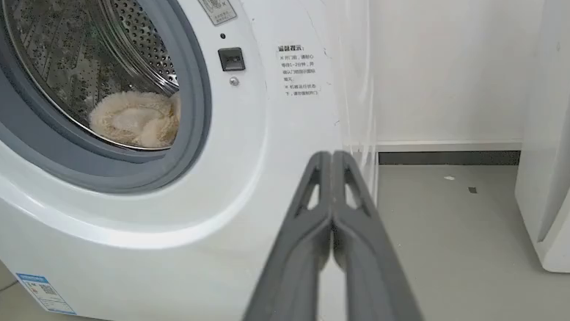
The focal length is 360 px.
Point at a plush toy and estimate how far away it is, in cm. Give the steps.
Pixel: (136, 116)
Edges: (132, 145), (136, 92)
Size in pixels = √((136 − 132)² + (145 − 92)²) = 53 px
Actual size ≈ 8.1 cm
Distance from the camera = focal length × actual size / size in pixels = 360 × 8.1 / 53 = 55.0 cm
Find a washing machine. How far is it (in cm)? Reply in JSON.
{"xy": [155, 213], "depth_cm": 48.0}
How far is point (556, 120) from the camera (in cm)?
53.6
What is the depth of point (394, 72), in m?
0.834
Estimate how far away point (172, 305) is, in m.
0.564
